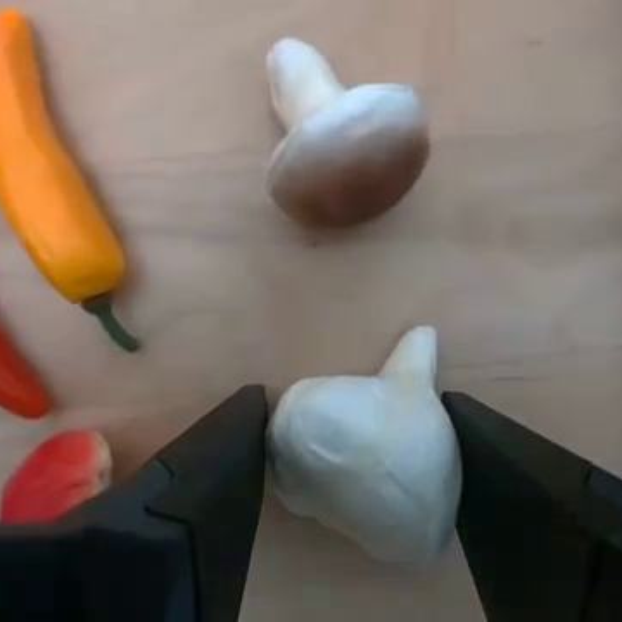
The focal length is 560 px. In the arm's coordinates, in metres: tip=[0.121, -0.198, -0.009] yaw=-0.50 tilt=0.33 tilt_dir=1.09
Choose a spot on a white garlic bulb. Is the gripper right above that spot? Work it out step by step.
White garlic bulb: at (361, 434)
Where the gripper would land: (360, 409)
Gap right in the picture ≈ -0.001 m
Gap up in the picture ≈ 0.000 m
Picture right, in the arm's axes = (cos(yaw), sin(yaw)) = (cos(-0.50), sin(-0.50)) = (0.878, -0.479)
Picture up, in the arm's axes = (-sin(yaw), cos(yaw)) = (0.479, 0.878)
Move = gap right × picture right + gap up × picture up = -0.001 × (0.878, -0.479) + 0.000 × (0.479, 0.878) = (-0.001, 0.000) m
New position = tip + move = (0.121, -0.198) + (-0.001, 0.000) = (0.120, -0.198) m
Length of the move = √((-0.001)² + 0.000²) = 0.001 m
Lined up (within 0.02 m)? 0.001 < 0.02, so yes
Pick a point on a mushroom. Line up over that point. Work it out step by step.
Mushroom: at (349, 156)
Where the gripper would land: (360, 409)
Gap right in the picture ≈ -0.003 m
Gap up in the picture ≈ 0.044 m
Picture right, in the arm's axes = (cos(yaw), sin(yaw)) = (cos(-0.50), sin(-0.50)) = (0.878, -0.479)
Picture up, in the arm's axes = (-sin(yaw), cos(yaw)) = (0.479, 0.878)
Move = gap right × picture right + gap up × picture up = -0.003 × (0.878, -0.479) + 0.044 × (0.479, 0.878) = (0.018, 0.040) m
New position = tip + move = (0.121, -0.198) + (0.018, 0.040) = (0.139, -0.158) m
Length of the move = √(0.018² + 0.040²) = 0.044 m
Lined up to begin with (within 0.02 m)? 0.044 ≥ 0.02, so no
